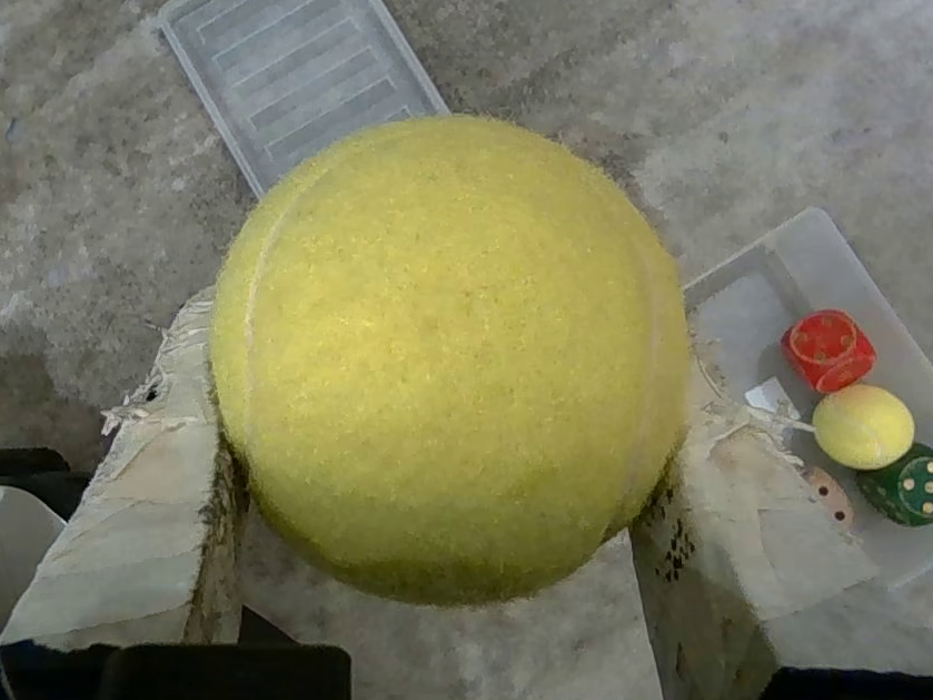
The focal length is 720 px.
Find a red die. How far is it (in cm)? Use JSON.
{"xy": [827, 348], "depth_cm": 54.8}
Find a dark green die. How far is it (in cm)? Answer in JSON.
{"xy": [913, 485], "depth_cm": 53.9}
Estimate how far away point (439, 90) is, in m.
0.638
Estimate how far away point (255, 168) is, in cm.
64.5
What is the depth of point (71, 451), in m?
0.641
